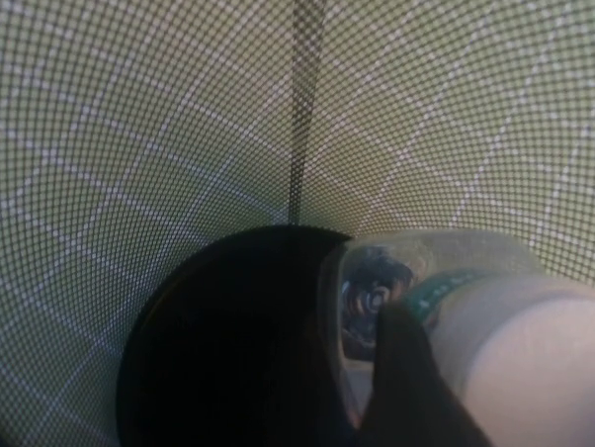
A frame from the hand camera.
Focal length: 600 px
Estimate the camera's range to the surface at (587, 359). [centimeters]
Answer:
10.7cm
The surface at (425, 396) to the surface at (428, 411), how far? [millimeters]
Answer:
4mm
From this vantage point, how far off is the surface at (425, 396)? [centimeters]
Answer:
8.4cm
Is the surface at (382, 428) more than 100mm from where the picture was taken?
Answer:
No
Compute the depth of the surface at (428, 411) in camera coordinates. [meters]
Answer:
0.080m
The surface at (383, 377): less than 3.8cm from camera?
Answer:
No
